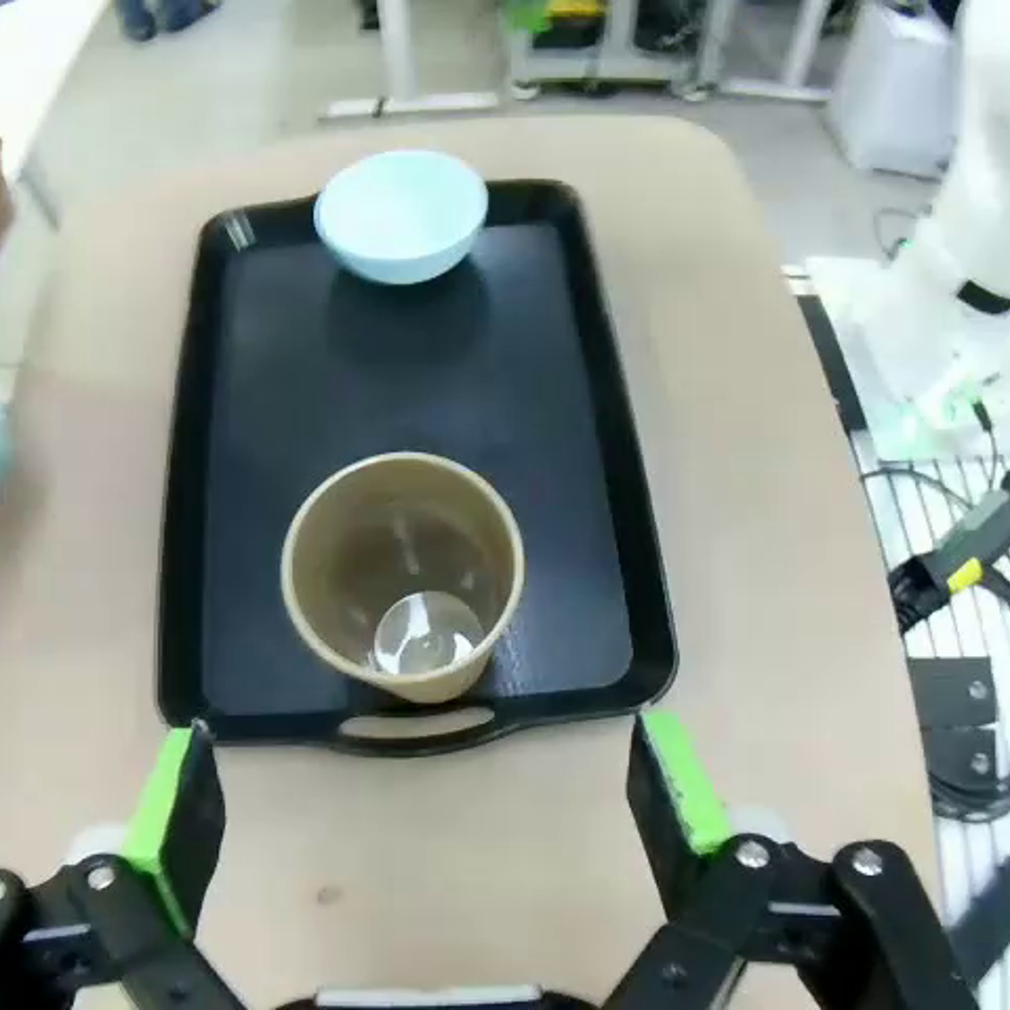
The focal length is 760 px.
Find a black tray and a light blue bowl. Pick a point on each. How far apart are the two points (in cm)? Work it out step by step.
Black tray: pixel (482, 367), depth ≈ 49.9 cm
Light blue bowl: pixel (398, 215), depth ≈ 50.3 cm
Gap across the image ≈ 12.6 cm
Depth gap = 50.3 - 49.9 = 0.4 cm
Distance = √(gap across the image² + depth gap²) = √(12.6² + 0.4²) = 12.6 cm
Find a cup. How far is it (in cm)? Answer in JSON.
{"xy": [402, 552], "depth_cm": 36.8}
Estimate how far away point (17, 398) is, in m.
0.497
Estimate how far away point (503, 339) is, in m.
0.508
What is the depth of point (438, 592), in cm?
42.5
